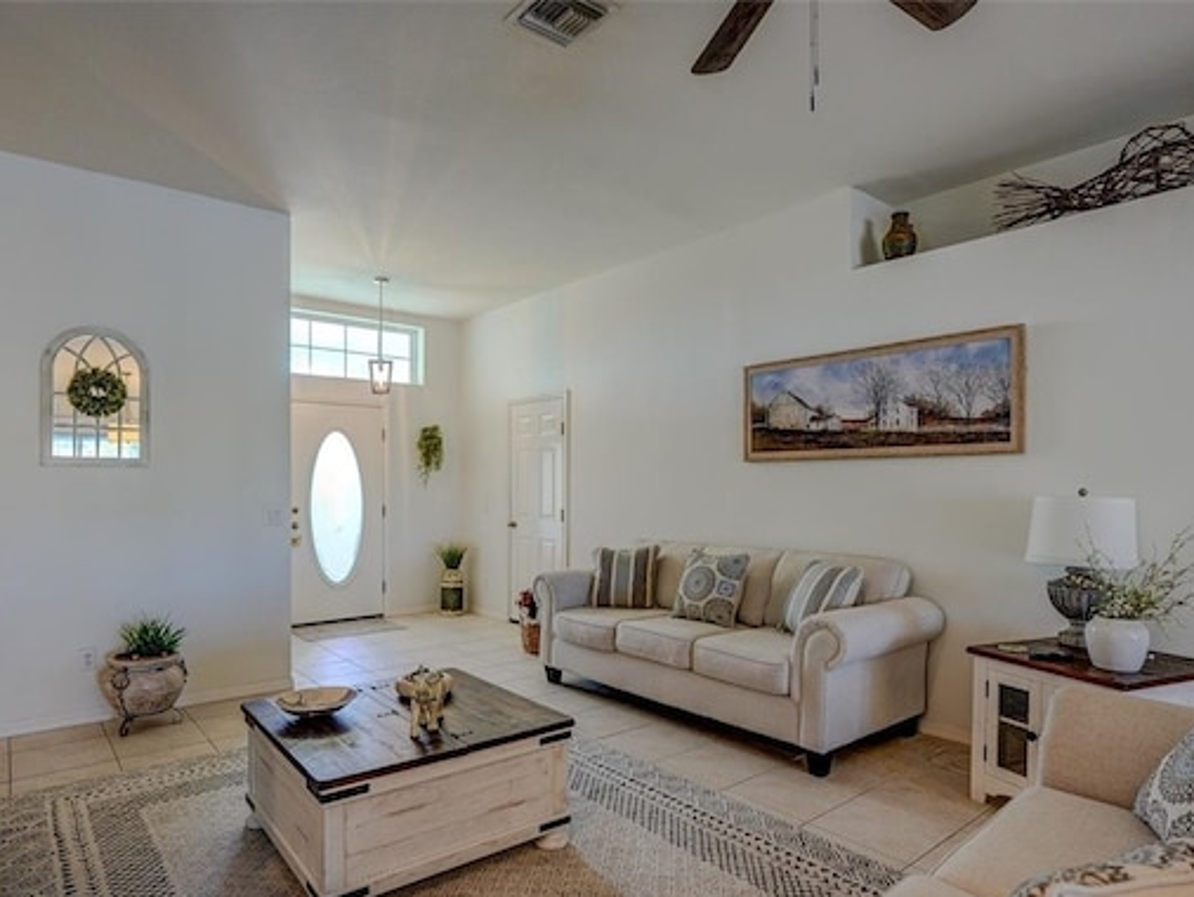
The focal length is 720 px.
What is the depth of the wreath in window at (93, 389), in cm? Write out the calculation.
Opposite edges: (66, 393), (128, 393)
True size ≈ 32.9 cm
Size in the image = 128 - 66 = 62 px
Distance = focal length × true size / size in the image = 720 × 32.9 / 62 = 382.1 cm
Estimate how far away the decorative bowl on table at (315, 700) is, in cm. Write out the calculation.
Opposite edges: (273, 702), (355, 696)
True size ≈ 29.1 cm
Size in the image = √((355 - 273)² + (702 - 696)²) = 82 px
Distance = focal length × true size / size in the image = 720 × 29.1 / 82 = 255.5 cm
